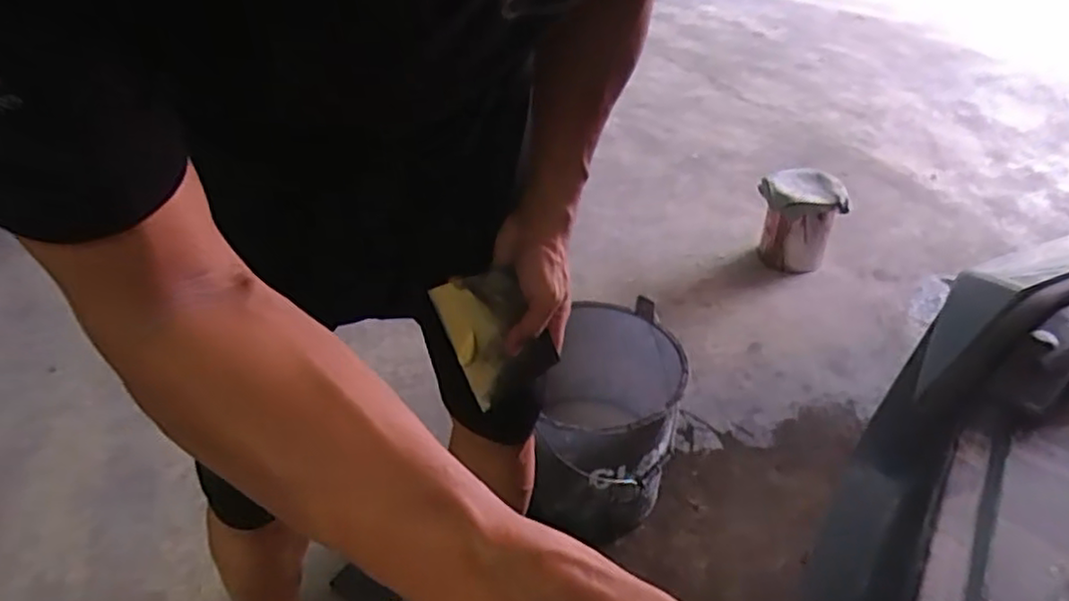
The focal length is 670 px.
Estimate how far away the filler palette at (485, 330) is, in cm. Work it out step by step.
Edges: (453, 278), (507, 392)
True span: about 11.4 cm
Span in the image = sqrt((507 - 453)^2 + (392 - 278)^2) = 126 px
Depth = focal length * true span / span in the image = 670 * 11.4 / 126 = 60.6 cm
